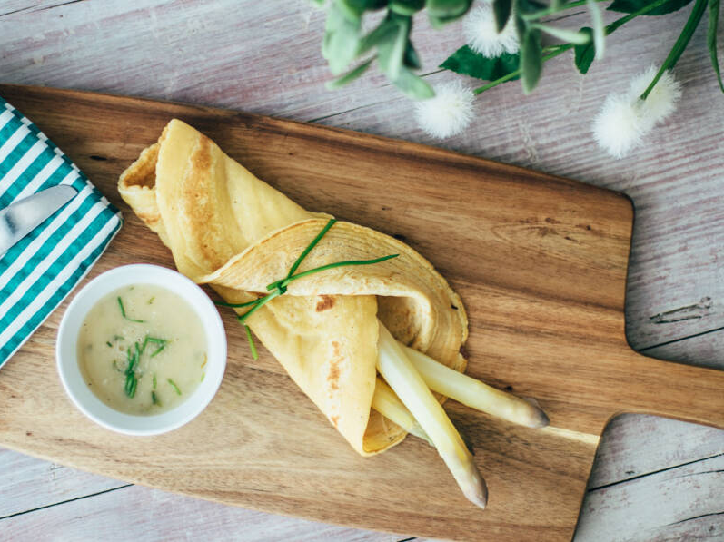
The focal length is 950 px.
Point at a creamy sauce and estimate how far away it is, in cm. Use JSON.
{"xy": [142, 349], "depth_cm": 48.4}
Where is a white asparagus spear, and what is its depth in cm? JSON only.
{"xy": [430, 416], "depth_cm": 49.4}
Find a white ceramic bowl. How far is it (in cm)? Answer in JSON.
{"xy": [79, 382], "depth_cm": 47.6}
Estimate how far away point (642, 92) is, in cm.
53.1
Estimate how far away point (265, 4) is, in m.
0.537
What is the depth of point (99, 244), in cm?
49.9
